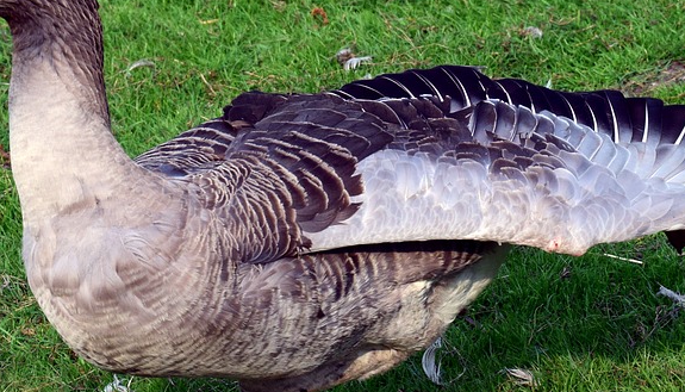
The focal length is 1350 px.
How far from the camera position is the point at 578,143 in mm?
4232

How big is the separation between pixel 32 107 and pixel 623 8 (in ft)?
13.4

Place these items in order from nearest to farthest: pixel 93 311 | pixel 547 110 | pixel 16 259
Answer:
pixel 93 311 < pixel 547 110 < pixel 16 259

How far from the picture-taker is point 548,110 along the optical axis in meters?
4.44

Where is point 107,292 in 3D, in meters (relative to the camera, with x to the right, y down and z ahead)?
(-0.62, 0.25, 3.56)

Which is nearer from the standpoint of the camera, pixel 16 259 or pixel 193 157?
pixel 193 157

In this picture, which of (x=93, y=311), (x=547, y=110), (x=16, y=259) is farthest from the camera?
(x=16, y=259)

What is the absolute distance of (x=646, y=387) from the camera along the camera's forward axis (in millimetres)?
4845

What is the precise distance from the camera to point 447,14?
23.2 ft

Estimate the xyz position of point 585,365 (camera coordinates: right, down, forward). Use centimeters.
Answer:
(90, 63, 500)

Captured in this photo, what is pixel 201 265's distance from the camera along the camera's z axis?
11.8 feet

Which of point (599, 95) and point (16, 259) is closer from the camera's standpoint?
point (599, 95)

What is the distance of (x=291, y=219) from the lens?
12.3ft

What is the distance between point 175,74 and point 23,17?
3.13 meters

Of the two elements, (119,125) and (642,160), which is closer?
(642,160)

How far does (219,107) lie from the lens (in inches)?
257

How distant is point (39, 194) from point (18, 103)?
0.26 metres

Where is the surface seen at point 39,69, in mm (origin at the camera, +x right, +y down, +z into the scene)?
(-811, -339, 3634)

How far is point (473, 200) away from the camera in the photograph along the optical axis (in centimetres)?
378

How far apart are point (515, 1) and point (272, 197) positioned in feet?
12.1

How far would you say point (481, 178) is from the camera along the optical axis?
12.7 feet

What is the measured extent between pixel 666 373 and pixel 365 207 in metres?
1.72

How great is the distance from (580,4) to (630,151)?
9.85 ft
